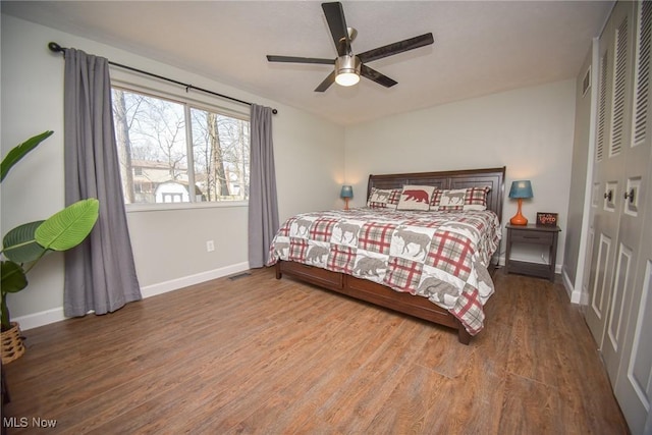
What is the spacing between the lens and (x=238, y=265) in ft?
10.8

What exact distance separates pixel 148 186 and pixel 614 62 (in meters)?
3.98

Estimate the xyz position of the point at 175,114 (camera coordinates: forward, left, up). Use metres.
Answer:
(2.70, 1.67, 1.14)

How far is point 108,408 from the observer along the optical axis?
1217mm

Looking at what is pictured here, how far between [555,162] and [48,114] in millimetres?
5150

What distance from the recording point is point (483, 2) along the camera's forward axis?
5.63 ft

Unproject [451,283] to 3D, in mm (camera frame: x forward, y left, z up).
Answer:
(1676, -868, -457)

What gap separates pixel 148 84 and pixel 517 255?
4.82m

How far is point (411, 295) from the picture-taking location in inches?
75.2

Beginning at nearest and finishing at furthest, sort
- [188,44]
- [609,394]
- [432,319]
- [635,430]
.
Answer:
1. [635,430]
2. [609,394]
3. [432,319]
4. [188,44]

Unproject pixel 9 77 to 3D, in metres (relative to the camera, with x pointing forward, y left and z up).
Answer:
(1.78, 2.32, 1.02)

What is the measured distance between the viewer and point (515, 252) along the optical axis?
3289 millimetres

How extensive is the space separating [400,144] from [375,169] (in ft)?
2.07

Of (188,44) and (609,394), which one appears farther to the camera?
(188,44)

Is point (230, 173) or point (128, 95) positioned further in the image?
point (230, 173)

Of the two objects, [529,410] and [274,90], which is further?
[274,90]

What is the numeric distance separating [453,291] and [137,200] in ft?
9.81

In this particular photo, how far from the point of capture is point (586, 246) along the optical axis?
7.00 feet

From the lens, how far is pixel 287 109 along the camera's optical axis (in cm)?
377

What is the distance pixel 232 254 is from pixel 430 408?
272cm

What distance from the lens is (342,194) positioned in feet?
15.3

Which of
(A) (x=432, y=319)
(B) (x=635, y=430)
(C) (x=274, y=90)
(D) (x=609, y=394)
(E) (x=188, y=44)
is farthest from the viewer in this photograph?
(C) (x=274, y=90)

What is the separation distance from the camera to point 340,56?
186cm
